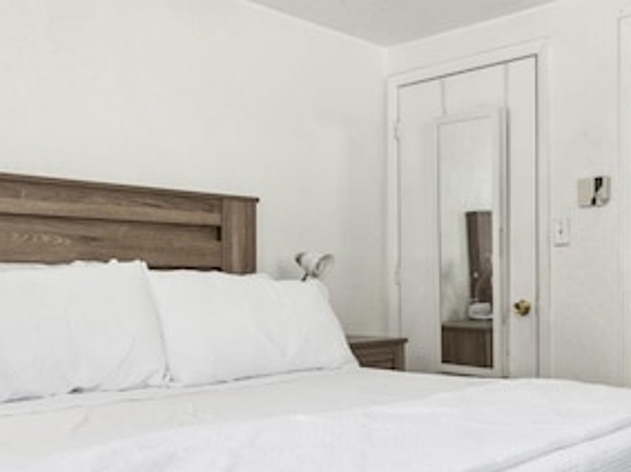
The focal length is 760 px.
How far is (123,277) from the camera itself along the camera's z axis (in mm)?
2460

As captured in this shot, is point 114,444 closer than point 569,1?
Yes

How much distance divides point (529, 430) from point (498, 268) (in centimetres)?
219

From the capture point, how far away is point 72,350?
7.17 feet

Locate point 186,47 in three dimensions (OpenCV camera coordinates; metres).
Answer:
(-0.53, -0.79, 3.34)

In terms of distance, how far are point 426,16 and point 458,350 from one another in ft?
5.44

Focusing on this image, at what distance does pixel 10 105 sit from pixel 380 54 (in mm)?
2059

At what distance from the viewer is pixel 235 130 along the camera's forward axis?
138 inches

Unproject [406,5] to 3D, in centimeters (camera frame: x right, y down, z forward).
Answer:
(43, -106, 357)

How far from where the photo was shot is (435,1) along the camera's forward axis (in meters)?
3.50

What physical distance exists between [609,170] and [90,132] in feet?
7.03

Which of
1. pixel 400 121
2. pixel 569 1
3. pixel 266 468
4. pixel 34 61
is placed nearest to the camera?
pixel 266 468

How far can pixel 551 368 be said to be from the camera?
3380 mm

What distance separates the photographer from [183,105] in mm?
3319

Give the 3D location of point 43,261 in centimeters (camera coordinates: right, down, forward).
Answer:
(-94, 10, 275)

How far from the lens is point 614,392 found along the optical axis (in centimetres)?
198

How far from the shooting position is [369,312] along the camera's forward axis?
4.05 m

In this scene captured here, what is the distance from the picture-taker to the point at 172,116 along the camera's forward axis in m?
3.28

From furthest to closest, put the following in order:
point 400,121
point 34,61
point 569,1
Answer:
point 400,121 → point 569,1 → point 34,61

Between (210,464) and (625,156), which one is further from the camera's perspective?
(625,156)

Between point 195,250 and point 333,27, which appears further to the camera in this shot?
point 333,27

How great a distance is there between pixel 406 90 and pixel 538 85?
0.81 metres

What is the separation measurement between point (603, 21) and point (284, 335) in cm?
197
